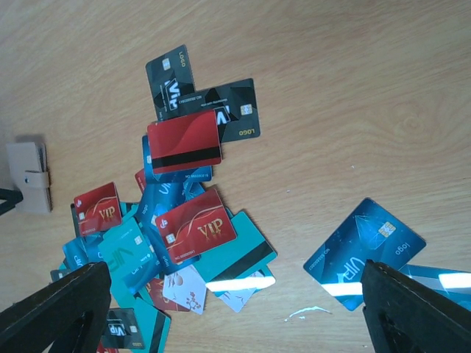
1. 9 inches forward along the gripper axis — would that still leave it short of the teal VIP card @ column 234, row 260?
No
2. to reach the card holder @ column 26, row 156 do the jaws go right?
No
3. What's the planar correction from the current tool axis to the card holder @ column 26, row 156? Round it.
12 inches left, then 3 inches down
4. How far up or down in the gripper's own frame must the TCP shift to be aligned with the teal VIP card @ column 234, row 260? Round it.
5 inches down
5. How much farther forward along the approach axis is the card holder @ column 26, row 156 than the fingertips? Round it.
12 inches
